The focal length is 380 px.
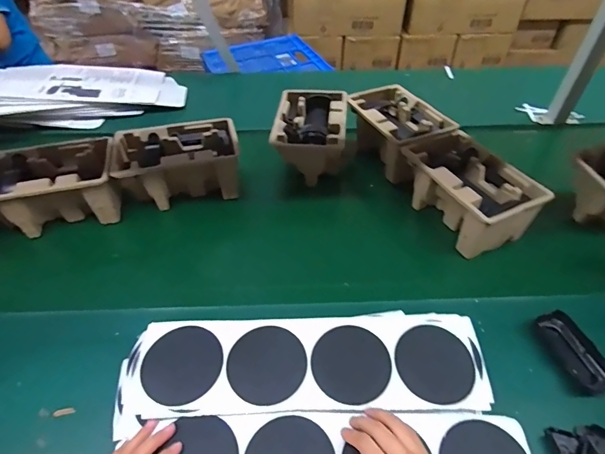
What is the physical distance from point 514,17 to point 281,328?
1.978 metres

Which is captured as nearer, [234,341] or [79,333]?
[234,341]

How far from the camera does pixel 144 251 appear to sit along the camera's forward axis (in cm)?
76.2

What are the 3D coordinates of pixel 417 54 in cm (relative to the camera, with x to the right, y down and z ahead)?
(56.0, -83.7, 183.7)

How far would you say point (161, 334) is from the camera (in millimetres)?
481

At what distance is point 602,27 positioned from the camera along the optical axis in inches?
31.91

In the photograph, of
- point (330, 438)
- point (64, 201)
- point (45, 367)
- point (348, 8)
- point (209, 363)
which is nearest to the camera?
point (330, 438)

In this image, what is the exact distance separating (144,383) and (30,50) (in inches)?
61.51

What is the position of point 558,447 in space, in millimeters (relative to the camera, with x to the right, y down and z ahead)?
(324, 279, 479)

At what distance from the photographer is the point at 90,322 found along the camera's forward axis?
1.825 feet

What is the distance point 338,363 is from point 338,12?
1691mm

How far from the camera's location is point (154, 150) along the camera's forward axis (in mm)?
720

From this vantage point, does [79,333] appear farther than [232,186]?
No

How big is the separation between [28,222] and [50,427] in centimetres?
37.2

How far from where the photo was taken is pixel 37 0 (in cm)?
174.1

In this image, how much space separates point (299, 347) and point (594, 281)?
1.898 ft

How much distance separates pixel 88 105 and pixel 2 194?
0.437 m

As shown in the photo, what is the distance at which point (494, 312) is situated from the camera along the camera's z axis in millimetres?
569

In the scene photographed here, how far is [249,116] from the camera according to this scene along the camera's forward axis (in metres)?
1.050

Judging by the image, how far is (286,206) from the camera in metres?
0.825

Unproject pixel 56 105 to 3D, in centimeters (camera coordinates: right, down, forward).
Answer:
(-61.3, -30.4, 94.4)

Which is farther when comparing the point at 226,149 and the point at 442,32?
the point at 442,32

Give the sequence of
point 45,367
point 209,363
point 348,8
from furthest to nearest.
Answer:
1. point 348,8
2. point 45,367
3. point 209,363
